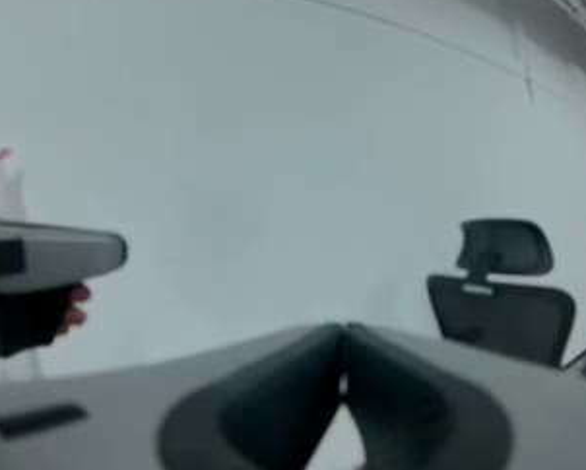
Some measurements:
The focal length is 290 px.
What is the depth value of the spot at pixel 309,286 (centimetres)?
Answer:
In camera coordinates, the spot at pixel 309,286 has a depth of 107.6 cm.
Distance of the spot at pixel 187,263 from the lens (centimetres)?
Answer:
Relative to the camera, the spot at pixel 187,263 sits at a depth of 97.2 cm.
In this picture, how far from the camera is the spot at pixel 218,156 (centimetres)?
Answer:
The spot at pixel 218,156 is at a depth of 98.4 cm.
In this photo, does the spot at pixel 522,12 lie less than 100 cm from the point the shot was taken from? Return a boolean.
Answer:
False
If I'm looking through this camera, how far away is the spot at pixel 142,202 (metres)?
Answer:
From where the picture was taken, the spot at pixel 142,202 is about 0.931 m away.
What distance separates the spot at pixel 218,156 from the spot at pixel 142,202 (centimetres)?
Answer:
distance from the spot at pixel 218,156 to the spot at pixel 142,202 is roughly 29.5 cm
